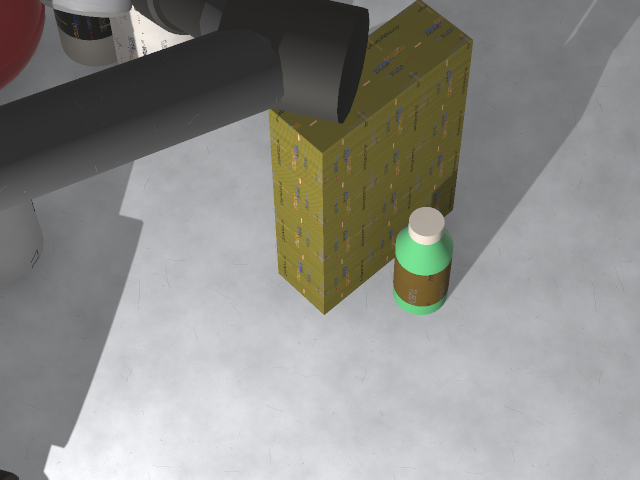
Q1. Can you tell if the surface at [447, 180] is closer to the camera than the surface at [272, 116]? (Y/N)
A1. N.

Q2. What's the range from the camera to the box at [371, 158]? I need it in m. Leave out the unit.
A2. 1.18

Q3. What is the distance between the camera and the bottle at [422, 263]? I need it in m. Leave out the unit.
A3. 1.25

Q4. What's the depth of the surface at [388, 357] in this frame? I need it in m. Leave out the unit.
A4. 1.29

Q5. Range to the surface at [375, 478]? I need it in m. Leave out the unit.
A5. 1.23

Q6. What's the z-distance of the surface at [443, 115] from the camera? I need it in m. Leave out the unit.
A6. 1.22

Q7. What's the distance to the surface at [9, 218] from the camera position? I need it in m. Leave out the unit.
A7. 1.26

